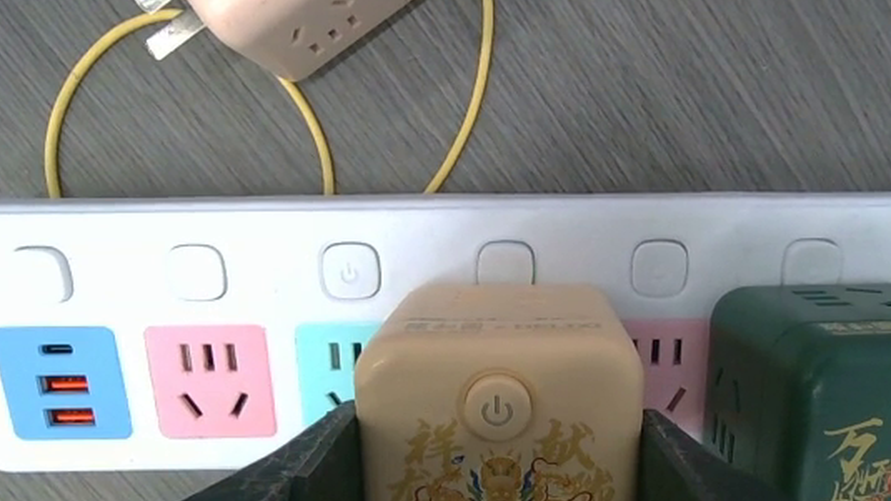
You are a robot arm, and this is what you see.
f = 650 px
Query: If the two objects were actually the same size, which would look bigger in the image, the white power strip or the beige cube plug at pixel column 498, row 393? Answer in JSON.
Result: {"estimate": "the beige cube plug"}
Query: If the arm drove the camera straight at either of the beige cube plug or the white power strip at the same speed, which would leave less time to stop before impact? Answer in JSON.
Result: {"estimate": "the beige cube plug"}
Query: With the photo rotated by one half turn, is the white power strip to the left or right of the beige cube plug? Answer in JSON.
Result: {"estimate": "right"}
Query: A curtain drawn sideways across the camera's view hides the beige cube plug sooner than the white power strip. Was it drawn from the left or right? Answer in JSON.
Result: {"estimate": "right"}
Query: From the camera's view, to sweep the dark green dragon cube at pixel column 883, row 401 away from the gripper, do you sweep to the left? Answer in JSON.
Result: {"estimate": "no"}
